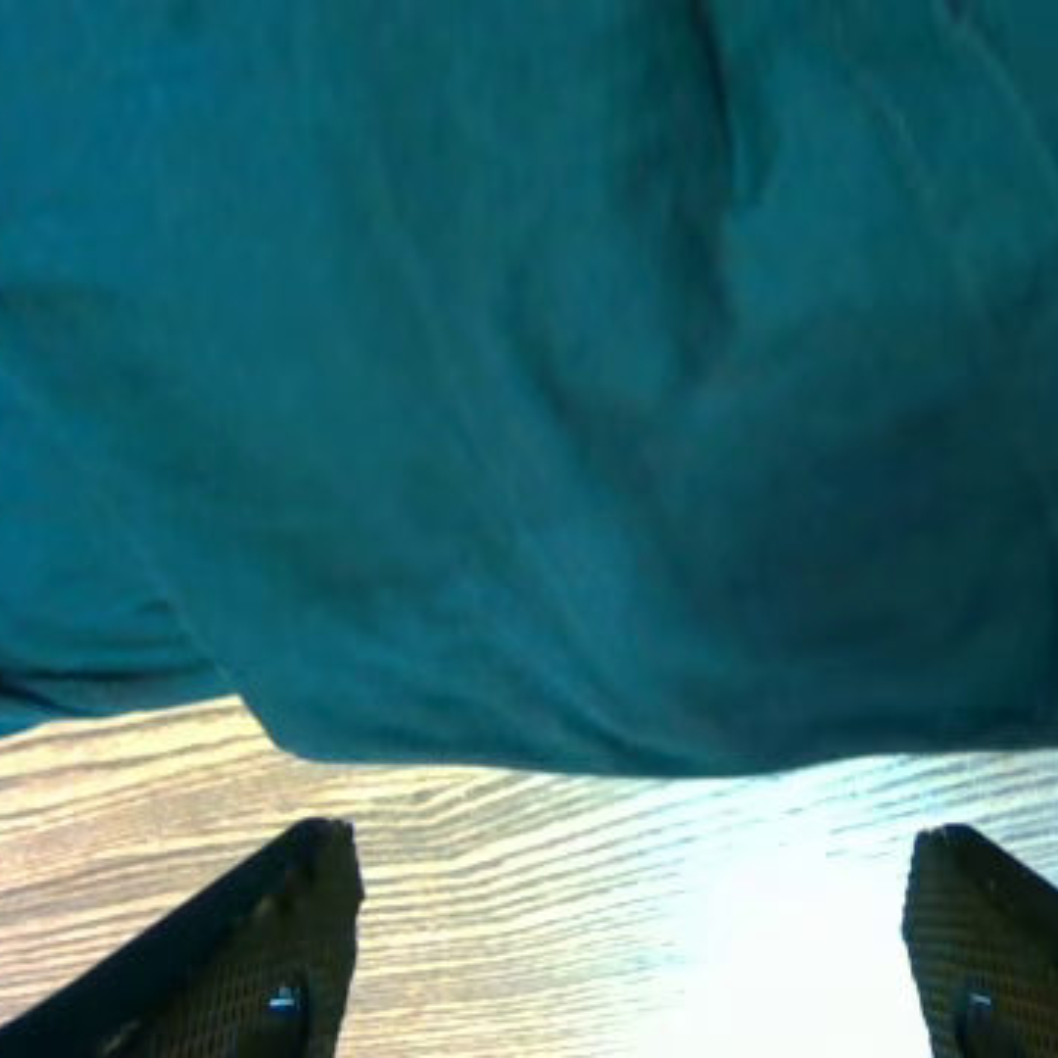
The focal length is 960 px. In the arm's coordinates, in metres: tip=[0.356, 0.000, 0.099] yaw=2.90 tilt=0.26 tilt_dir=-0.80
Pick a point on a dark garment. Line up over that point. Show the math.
Dark garment: at (498, 377)
Where the gripper would land: (749, 550)
Gap right in the image ~ -0.053 m
Gap up in the image ~ 0.033 m
Image right, in the arm's axes = (cos(yaw), sin(yaw)) = (cos(2.90), sin(2.90)) = (-0.971, 0.239)
Image up, in the arm's axes = (-sin(yaw), cos(yaw)) = (-0.239, -0.971)
Move = gap right * image right + gap up * image up = -0.053 * (-0.971, 0.239) + 0.033 * (-0.239, -0.971) = (0.044, -0.045) m
Target = tip + move = (0.356, 0.000) + (0.044, -0.045) = (0.400, -0.045) m
Distance to move = sqrt(0.044**2 + (-0.045)**2) = 0.063 m
Lined up to begin with (within 0.02 m)? 0.063 >= 0.02, so no
